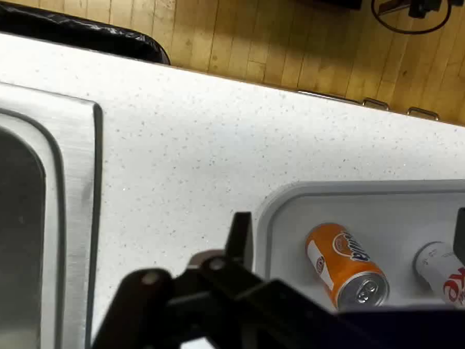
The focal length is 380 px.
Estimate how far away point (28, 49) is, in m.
0.322
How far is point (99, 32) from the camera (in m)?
0.941
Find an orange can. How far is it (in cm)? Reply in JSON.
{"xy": [352, 276], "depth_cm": 34.6}
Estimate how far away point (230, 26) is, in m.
1.143
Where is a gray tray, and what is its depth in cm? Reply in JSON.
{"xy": [397, 214], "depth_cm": 46.1}
